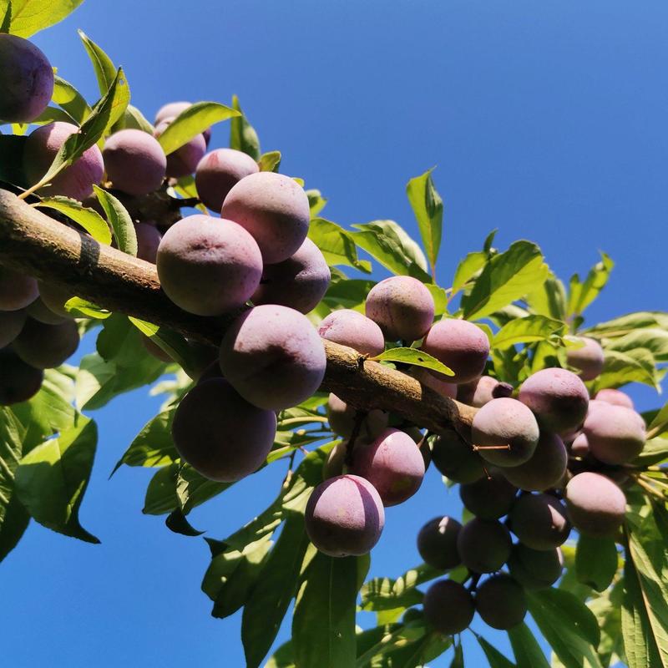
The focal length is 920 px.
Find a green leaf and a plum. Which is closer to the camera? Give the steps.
Green leaf: pixel (59, 478), depth ≈ 50.1 cm
Plum: pixel (208, 265), depth ≈ 34.5 cm
Comparison: 34.5 < 50.1
Answer: plum
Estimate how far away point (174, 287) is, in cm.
34.8
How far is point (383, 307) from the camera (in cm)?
47.0
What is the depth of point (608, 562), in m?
0.556
